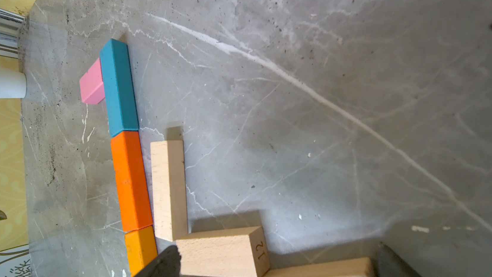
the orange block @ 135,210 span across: 31 mm
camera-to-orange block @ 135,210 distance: 190 mm
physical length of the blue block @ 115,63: 91 mm
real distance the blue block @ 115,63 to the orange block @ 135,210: 139 mm
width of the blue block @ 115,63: 31 mm
